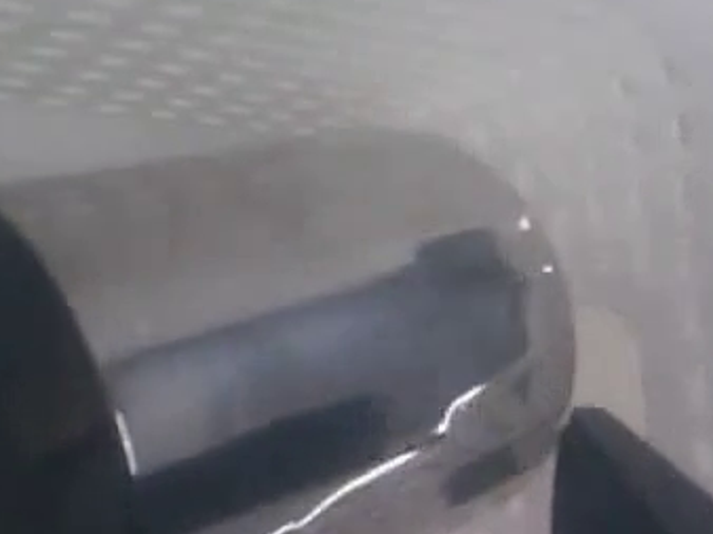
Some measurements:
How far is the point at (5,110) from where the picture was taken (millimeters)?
The point at (5,110) sits about 189 mm away.

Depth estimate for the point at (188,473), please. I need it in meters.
Maybe 0.116 m.

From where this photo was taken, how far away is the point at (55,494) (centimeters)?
Approximately 9.5 cm.

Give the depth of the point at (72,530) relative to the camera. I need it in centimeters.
It's about 8.9 cm away.

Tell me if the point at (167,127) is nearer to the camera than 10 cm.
No.

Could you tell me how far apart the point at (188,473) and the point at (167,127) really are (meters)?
Just about 0.106 m.

